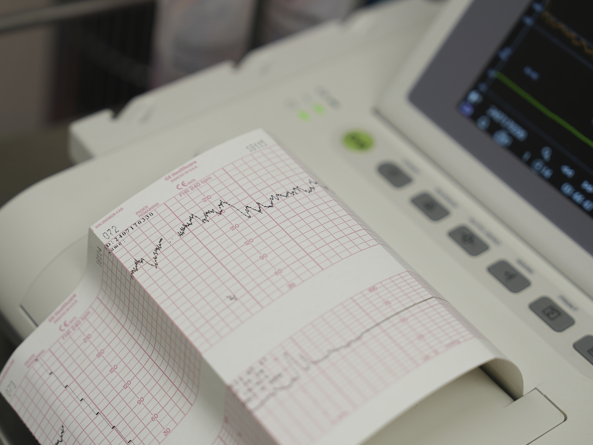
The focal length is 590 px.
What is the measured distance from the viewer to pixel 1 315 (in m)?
0.47

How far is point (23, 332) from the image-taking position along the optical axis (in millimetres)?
448

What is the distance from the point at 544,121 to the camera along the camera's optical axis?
0.48 m

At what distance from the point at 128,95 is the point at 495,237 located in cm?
65

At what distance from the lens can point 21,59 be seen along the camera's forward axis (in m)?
1.01

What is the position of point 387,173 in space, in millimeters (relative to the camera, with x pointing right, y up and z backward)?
(82, 44, -526)

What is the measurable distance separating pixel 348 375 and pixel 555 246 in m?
0.24

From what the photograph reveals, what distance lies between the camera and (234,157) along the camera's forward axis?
1.37ft

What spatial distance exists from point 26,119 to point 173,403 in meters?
0.84

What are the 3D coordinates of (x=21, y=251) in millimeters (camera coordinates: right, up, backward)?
(-208, -22, -447)

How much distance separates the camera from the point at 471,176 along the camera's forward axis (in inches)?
20.6

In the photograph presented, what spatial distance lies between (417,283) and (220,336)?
133mm

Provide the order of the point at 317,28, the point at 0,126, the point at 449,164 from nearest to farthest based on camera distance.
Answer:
the point at 449,164 → the point at 317,28 → the point at 0,126

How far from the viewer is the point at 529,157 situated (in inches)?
19.4

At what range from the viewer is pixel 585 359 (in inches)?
17.0

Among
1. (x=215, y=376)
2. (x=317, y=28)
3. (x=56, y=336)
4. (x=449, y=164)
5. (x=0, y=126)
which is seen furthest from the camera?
(x=0, y=126)

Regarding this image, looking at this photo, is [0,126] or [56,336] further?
[0,126]

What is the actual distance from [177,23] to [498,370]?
495 millimetres

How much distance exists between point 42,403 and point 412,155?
0.37 meters

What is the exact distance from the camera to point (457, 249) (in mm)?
483

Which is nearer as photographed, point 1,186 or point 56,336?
point 56,336

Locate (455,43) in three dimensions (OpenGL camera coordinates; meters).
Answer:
(0.14, 0.16, -0.54)
